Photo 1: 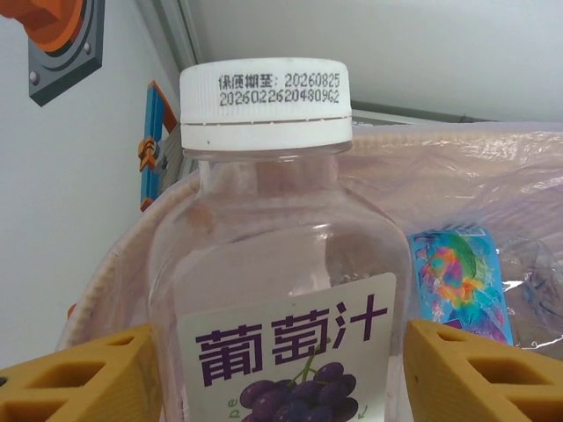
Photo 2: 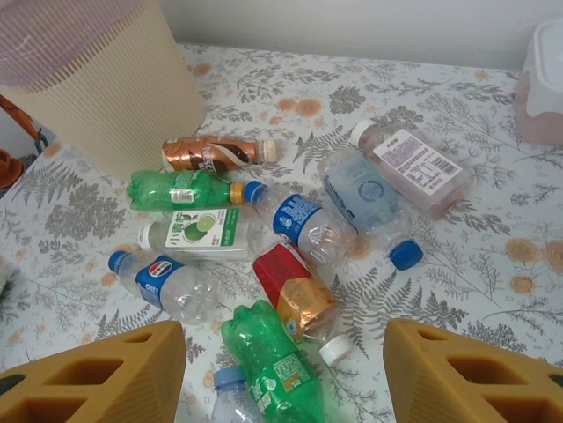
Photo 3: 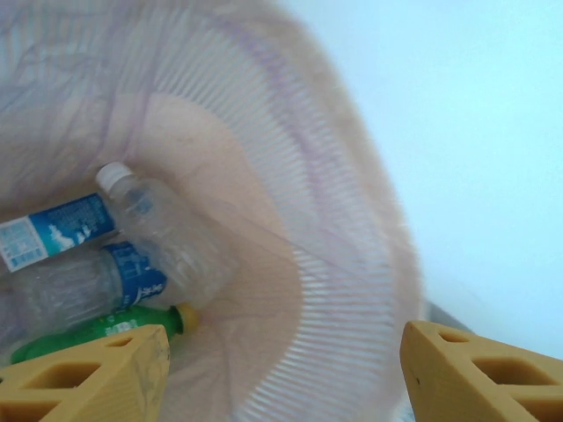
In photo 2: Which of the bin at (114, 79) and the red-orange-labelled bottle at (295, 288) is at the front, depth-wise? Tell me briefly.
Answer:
the red-orange-labelled bottle
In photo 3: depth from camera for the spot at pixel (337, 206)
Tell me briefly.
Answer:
Roughly 9.4 inches from the viewpoint.
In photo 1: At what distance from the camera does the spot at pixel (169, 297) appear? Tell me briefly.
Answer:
Looks like 2.9 inches.
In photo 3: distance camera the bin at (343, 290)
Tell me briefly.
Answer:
9.6 inches.
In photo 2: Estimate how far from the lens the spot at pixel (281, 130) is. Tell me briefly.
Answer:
21.5 inches from the camera.
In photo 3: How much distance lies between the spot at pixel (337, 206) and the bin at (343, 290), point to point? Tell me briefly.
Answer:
2.3 inches
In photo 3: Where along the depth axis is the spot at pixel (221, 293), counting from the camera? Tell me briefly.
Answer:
About 14.5 inches.
